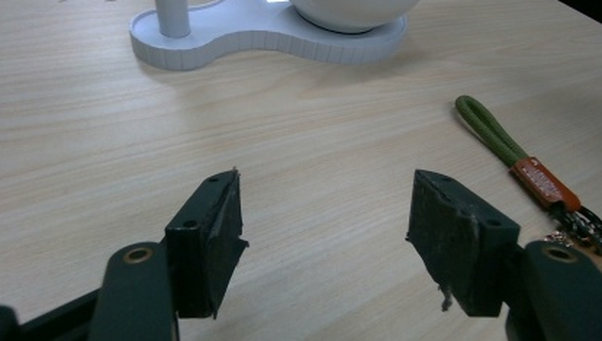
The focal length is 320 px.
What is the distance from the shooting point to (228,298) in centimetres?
12.6

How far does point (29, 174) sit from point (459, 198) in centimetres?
17.6

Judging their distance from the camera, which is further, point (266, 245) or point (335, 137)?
point (335, 137)

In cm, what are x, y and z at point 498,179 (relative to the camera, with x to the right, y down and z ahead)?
(12.8, 0.6, 20.3)

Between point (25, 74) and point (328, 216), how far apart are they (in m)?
0.192

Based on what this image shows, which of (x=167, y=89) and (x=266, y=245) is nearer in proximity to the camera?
(x=266, y=245)

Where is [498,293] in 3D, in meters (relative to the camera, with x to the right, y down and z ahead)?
(0.045, 0.028, 0.071)

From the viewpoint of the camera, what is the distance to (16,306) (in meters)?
0.111

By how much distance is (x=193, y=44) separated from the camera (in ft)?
0.686

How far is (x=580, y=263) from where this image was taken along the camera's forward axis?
0.196 ft

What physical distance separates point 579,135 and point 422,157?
161 millimetres

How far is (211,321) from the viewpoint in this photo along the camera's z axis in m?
0.119

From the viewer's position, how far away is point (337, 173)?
0.587 feet

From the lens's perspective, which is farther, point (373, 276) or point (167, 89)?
point (167, 89)

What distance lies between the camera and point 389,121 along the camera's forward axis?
219 mm

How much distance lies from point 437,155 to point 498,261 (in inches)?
5.78

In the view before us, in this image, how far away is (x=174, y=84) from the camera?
0.658 feet

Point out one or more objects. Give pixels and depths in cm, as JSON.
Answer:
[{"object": "keychain", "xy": [535, 176], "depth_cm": 19.5}]
